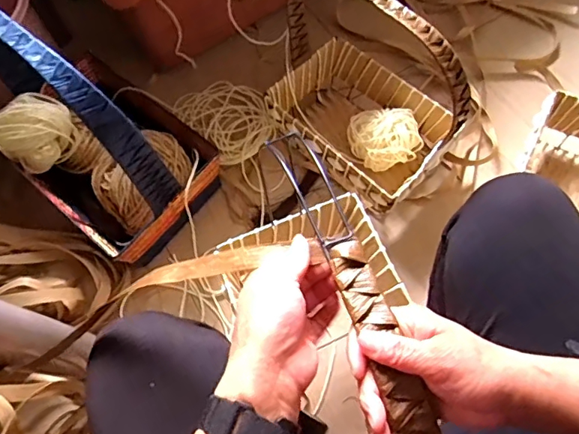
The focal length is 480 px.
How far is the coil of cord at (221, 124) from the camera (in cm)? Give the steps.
Endpoints: (189, 93), (248, 159)
Physical size ≈ 20.8 cm
Size in the image = sqrt((248 - 189)^2 + (159 - 93)^2) = 89 px
Distance from the camera = focal length * physical size / size in the image = 480 * 20.8 / 89 = 112.2 cm
